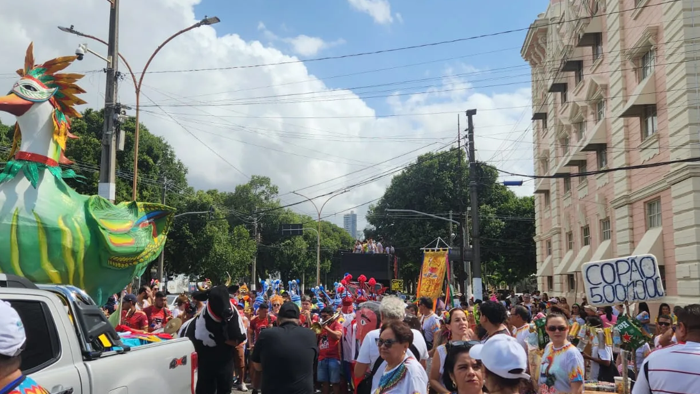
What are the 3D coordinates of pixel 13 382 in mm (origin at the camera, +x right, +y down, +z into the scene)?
(-1087, 599, 1799)

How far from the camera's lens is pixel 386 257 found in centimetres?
3081

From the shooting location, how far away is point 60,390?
10.6ft

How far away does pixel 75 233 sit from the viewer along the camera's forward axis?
881cm

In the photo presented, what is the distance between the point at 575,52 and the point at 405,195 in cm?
2040

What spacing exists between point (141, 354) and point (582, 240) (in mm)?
24073

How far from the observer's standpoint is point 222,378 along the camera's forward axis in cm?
705

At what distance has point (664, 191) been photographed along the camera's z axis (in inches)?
678

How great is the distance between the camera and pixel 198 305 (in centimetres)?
1006

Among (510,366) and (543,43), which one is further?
(543,43)

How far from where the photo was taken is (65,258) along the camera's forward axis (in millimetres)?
8713

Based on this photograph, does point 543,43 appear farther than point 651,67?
Yes

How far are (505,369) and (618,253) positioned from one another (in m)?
19.7

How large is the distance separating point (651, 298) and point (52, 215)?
9057 millimetres

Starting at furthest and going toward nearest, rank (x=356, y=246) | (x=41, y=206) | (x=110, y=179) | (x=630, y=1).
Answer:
(x=356, y=246) > (x=630, y=1) > (x=110, y=179) > (x=41, y=206)

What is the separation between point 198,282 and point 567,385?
118 ft

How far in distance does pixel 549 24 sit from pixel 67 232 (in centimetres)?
2501

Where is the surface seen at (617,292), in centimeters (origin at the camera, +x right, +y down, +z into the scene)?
(400, 144, 878)

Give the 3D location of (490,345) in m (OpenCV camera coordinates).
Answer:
(0.68, 0.72, 2.80)

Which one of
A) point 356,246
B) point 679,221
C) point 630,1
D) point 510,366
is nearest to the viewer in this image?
point 510,366

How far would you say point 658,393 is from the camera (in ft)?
11.4

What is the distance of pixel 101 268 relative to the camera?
949 cm

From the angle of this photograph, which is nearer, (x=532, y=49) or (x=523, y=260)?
(x=532, y=49)
